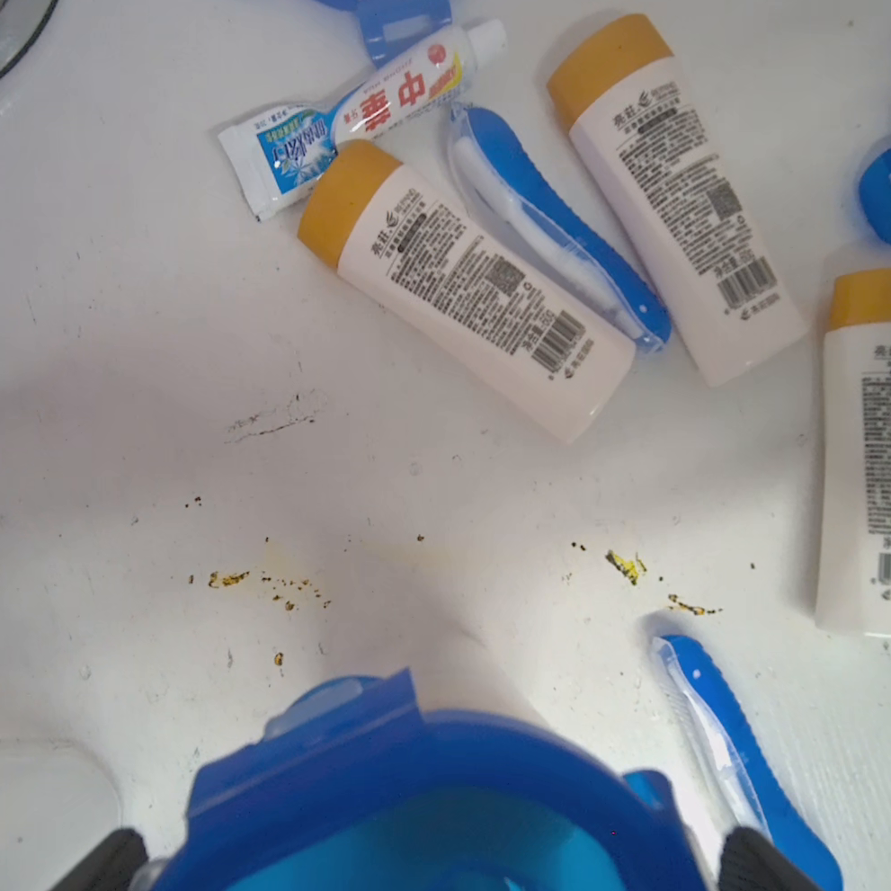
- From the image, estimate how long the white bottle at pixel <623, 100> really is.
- 12.0 centimeters
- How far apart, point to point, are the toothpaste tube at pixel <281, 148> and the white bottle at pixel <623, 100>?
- 11.9 centimeters
